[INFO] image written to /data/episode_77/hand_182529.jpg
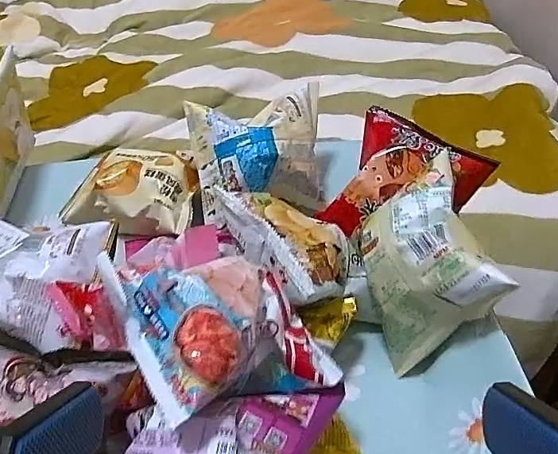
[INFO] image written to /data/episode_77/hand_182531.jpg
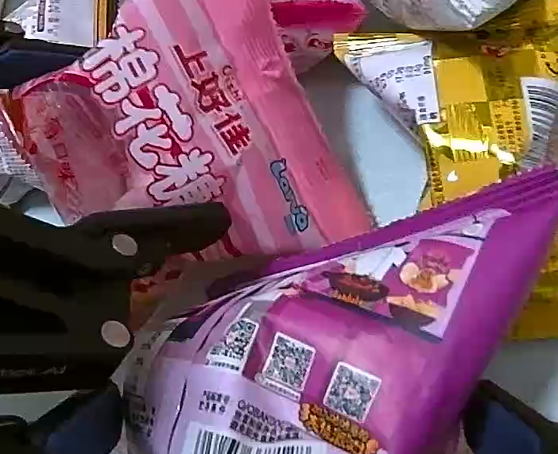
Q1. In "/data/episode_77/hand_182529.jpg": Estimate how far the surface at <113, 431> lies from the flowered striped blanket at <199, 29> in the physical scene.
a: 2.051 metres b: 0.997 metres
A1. b

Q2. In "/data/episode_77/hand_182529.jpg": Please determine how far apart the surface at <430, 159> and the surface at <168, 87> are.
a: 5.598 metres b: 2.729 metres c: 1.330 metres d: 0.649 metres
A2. d

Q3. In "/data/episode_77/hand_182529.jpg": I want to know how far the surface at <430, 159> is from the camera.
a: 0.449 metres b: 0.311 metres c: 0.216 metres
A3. a

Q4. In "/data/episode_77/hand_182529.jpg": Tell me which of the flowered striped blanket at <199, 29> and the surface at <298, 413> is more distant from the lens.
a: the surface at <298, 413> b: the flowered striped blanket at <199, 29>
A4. b

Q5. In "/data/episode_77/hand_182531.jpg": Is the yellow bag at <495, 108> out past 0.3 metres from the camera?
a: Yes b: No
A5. b

